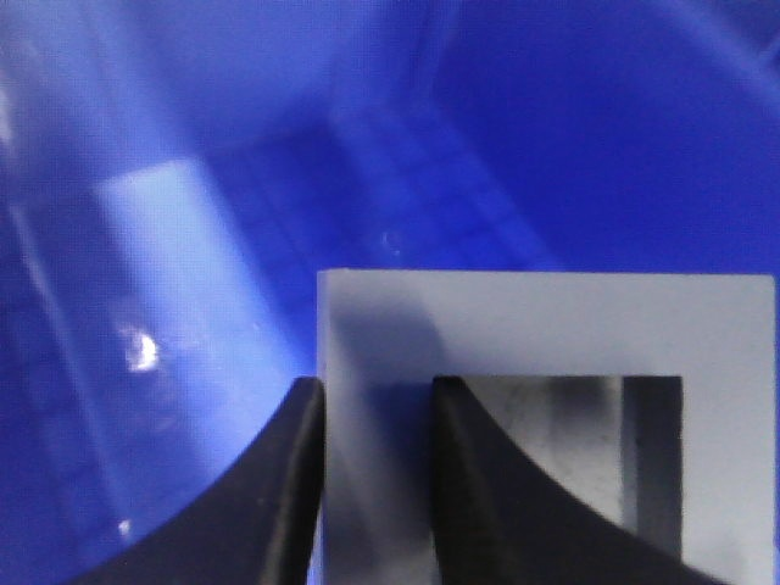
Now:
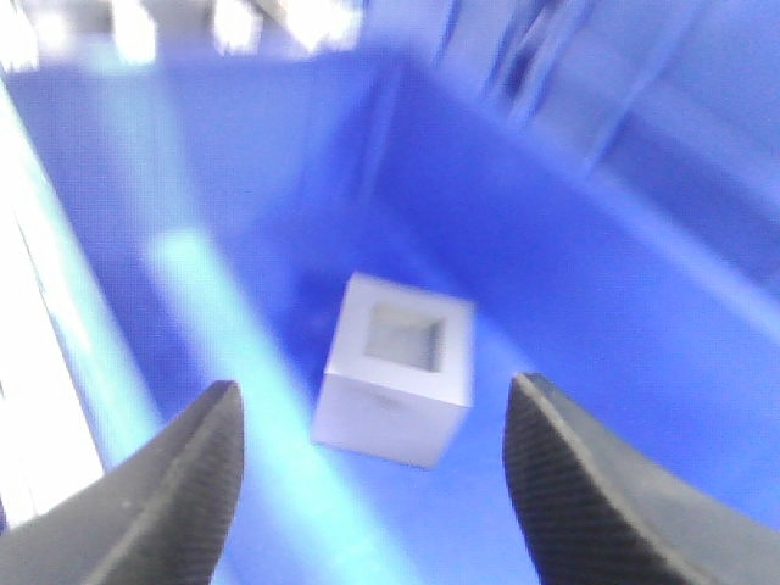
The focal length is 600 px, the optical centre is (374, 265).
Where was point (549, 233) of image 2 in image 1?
[772, 223]
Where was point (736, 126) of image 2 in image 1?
out of view
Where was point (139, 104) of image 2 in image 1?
out of view
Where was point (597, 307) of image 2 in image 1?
out of view
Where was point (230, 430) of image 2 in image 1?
on the gripper
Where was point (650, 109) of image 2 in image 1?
out of view
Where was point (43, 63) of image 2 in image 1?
out of view
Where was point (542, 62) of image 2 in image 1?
out of view
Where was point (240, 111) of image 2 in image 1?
out of view
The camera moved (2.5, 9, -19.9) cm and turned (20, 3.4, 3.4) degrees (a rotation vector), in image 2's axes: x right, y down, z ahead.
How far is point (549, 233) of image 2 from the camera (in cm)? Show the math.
Match in image 1: (772, 223)
Lens distortion: small
Without the rotation = (772, 223) rotated by (-20, -3.4, -3.4) degrees = (736, 412)
Shift in x = 736 − 549 = 187 px
Pixels from centre = 736 − 374 = 362 px
Depth = (focal length × move right − pixels from centre × move ahead) ÷ shift = (600 × 2.5 − 362 × (-19.9)) ÷ 187 = (1500 − (-7203.8)) ÷ 187 = 8703.8 ÷ 187 = 46.5 cm
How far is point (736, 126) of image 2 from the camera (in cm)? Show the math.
Match in image 1: out of view, so can't triangulate
Depth ≈ 51.5 cm
